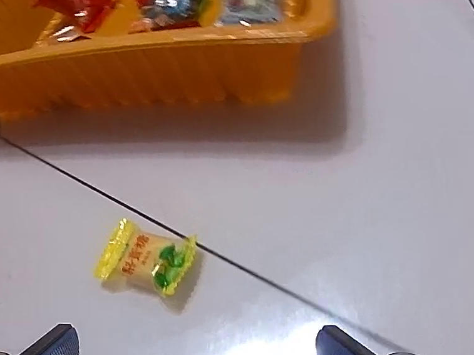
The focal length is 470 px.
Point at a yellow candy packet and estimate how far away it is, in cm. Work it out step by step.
Pixel: (151, 260)
Opposite edges: (139, 285), (152, 233)
Apparent size = √((152 - 139)² + (285 - 233)²) = 54 px
Real size ≈ 2.5 cm
Depth = focal length · real size / apparent size = 470 · 2.5 / 54 = 21.8 cm
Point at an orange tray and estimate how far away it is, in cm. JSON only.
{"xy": [154, 63], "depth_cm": 23.9}
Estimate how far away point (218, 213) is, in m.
0.232
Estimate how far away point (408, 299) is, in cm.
18.4
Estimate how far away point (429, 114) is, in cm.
23.4
